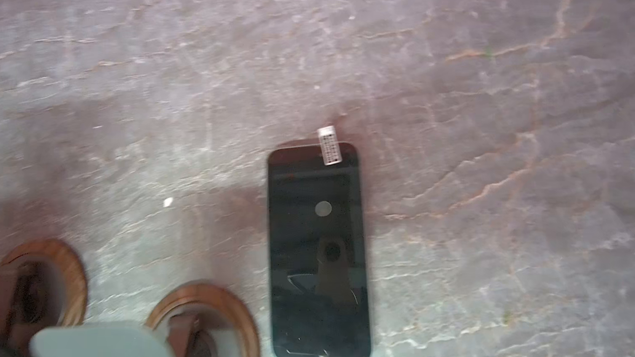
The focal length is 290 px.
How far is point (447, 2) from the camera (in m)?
0.223
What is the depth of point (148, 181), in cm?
24.0
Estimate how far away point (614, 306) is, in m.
0.179
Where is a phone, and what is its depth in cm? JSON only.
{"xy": [318, 281], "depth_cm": 20.1}
